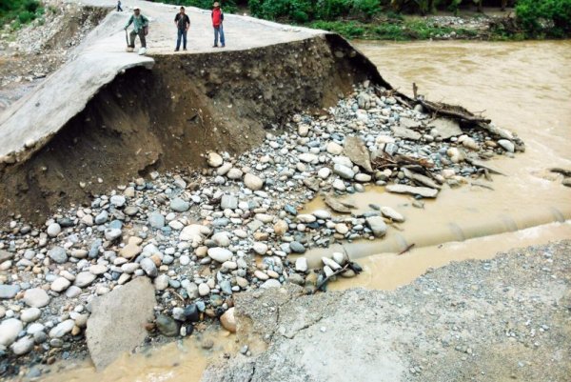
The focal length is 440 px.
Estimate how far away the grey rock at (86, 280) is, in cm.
536.3
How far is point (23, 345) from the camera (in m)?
4.676
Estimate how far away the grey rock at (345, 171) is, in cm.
793.8
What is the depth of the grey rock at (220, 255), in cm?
578.1
